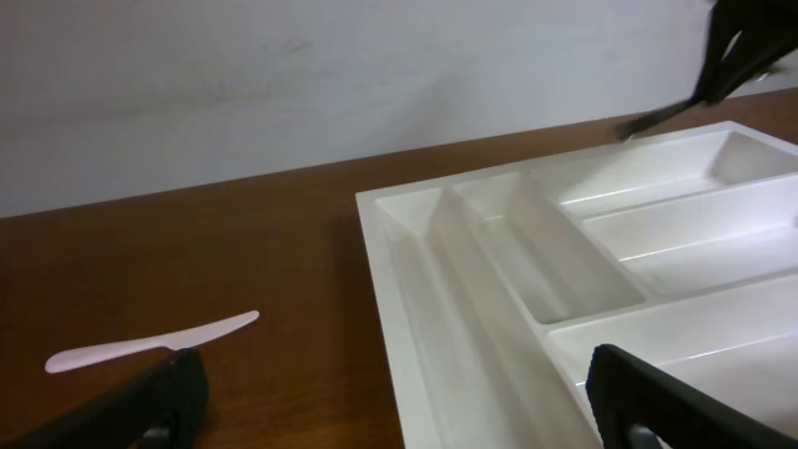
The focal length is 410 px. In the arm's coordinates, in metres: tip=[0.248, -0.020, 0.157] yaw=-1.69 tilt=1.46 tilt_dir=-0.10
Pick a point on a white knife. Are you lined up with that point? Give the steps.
White knife: at (70, 359)
Going straight down, the gripper lands: below the image
Gap right in the image ~ -0.299 m
Gap up in the image ~ 0.159 m
Image right, in the arm's axes = (cos(yaw), sin(yaw)) = (cos(-1.69), sin(-1.69)) = (-0.119, -0.993)
Image up, in the arm's axes = (-sin(yaw), cos(yaw)) = (0.993, -0.119)
Move = gap right * image right + gap up * image up = -0.299 * (-0.119, -0.993) + 0.159 * (0.993, -0.119) = (0.193, 0.278) m
Goal = tip + move = (0.248, -0.020) + (0.193, 0.278) = (0.441, 0.258) m
Length of the move = sqrt(0.193**2 + 0.278**2) = 0.338 m
Lined up (within 0.02 m)? 0.338 >= 0.02, so no
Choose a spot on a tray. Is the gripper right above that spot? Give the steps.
Tray: at (521, 270)
Going straight down, the gripper lands: below the image
Gap right in the image ~ 0.091 m
Gap up in the image ~ 0.227 m
Image right, in the arm's axes = (cos(yaw), sin(yaw)) = (cos(-1.69), sin(-1.69)) = (-0.119, -0.993)
Image up, in the arm's axes = (-sin(yaw), cos(yaw)) = (0.993, -0.119)
Move = gap right * image right + gap up * image up = 0.091 * (-0.119, -0.993) + 0.227 * (0.993, -0.119) = (0.215, -0.117) m
Goal = tip + move = (0.248, -0.020) + (0.215, -0.117) = (0.463, -0.137) m
Length of the move = sqrt(0.215**2 + (-0.117)**2) = 0.245 m
Lined up (within 0.02 m)? 0.245 >= 0.02, so no
